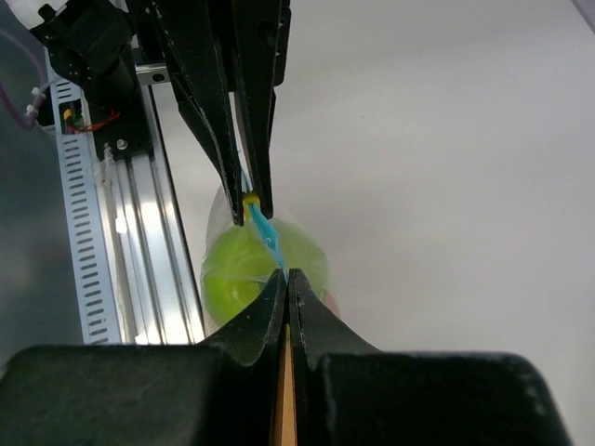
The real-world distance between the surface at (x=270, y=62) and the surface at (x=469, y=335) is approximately 40.3 centimeters.
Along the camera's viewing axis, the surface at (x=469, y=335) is 42.5 centimeters out.
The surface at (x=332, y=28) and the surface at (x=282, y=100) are 15.8 centimeters apart.
